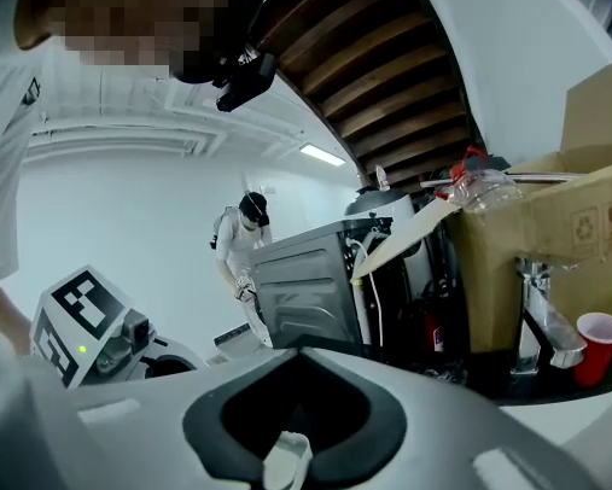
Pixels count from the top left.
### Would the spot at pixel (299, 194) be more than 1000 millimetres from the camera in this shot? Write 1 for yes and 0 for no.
1

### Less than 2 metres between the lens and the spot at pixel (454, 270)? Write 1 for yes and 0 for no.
1

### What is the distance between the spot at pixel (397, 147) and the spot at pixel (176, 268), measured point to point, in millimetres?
2626 millimetres

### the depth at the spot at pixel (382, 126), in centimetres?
157.9 centimetres

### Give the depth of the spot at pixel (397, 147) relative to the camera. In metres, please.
1.755 metres

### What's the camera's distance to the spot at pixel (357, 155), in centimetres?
184.7 centimetres

